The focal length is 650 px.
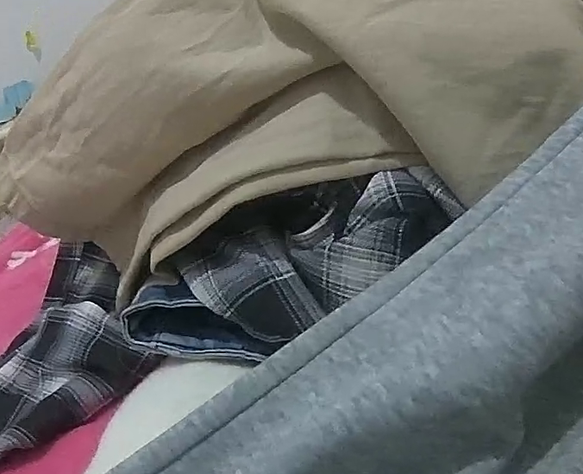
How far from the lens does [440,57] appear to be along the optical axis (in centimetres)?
26.8

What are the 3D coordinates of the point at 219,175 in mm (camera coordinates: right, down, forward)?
(-35, -29, 305)

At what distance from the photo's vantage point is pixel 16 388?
33.6 cm

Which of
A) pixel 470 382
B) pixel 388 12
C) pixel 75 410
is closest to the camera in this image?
pixel 470 382

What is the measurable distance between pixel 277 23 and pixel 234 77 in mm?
33

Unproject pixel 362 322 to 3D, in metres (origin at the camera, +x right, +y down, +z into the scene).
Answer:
(0.026, 0.031, 0.235)

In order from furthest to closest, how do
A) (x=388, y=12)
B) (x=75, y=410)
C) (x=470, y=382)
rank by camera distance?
(x=75, y=410)
(x=388, y=12)
(x=470, y=382)

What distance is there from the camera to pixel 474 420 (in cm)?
19.4

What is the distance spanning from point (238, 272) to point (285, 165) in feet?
0.183

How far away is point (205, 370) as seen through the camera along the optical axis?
31.9 cm

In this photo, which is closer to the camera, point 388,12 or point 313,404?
point 313,404

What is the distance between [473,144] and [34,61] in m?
1.475

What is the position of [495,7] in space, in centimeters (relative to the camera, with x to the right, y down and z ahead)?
(8.4, -10.4, 26.3)

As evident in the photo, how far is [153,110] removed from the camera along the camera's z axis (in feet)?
1.073

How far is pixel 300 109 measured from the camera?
29.5cm

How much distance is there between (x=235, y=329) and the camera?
321mm

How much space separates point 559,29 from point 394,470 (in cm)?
20.2

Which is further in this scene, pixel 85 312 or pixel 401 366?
pixel 85 312

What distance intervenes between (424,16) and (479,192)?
0.082 metres

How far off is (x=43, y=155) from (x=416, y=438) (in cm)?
27.9

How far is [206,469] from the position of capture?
0.703ft

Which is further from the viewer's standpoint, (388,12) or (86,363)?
(86,363)

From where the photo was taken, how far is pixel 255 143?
0.985 feet
